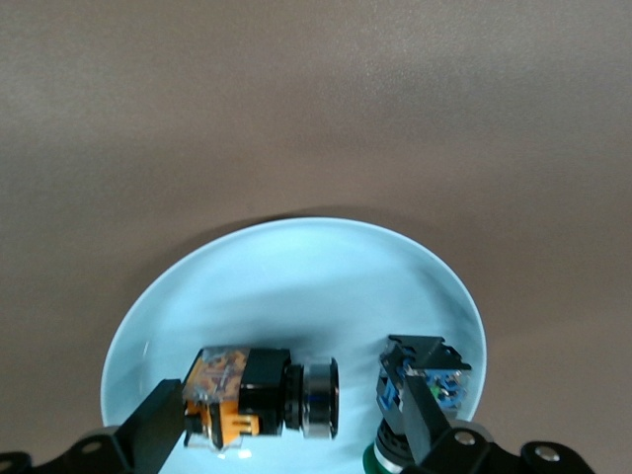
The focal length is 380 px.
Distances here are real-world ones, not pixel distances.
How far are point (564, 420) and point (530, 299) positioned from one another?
0.100 m

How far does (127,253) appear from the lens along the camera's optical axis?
6.46 inches

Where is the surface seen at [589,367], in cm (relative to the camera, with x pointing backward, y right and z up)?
(-23.3, 16.6, -7.8)

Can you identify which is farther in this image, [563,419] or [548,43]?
[563,419]

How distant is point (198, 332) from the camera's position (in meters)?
0.180

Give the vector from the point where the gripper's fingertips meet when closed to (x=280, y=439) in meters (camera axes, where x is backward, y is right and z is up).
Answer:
(-0.043, -0.010, -0.046)

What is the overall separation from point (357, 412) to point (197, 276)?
0.116 meters

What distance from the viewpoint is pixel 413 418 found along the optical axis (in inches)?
5.21

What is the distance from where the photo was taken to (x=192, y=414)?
0.156 metres

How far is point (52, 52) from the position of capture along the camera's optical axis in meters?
0.136

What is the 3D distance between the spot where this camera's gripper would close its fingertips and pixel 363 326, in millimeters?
48

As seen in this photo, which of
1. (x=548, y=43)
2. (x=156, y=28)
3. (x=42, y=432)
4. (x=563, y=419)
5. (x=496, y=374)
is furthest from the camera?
(x=563, y=419)

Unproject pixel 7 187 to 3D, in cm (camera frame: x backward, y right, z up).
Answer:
(-14.8, -12.2, 2.1)

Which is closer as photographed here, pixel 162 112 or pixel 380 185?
pixel 162 112

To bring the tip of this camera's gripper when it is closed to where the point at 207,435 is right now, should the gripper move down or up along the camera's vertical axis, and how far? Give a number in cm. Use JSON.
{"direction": "down", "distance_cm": 1.8}

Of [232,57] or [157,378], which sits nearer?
[232,57]

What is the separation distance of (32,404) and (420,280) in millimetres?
195

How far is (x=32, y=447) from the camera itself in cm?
18.7

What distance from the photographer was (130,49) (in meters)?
0.140

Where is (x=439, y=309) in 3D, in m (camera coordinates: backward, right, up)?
(-0.196, 0.062, -0.035)

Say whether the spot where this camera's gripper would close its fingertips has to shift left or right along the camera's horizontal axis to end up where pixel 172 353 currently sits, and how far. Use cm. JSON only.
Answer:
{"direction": "left", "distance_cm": 5.9}

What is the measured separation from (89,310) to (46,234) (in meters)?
0.037

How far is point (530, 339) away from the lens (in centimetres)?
21.8

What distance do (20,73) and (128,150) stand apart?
4.3 cm

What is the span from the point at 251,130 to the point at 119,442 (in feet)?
0.386

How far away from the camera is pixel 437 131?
0.554ft

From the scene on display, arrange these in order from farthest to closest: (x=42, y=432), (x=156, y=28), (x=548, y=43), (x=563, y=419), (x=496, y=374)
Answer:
(x=563, y=419) → (x=496, y=374) → (x=42, y=432) → (x=548, y=43) → (x=156, y=28)
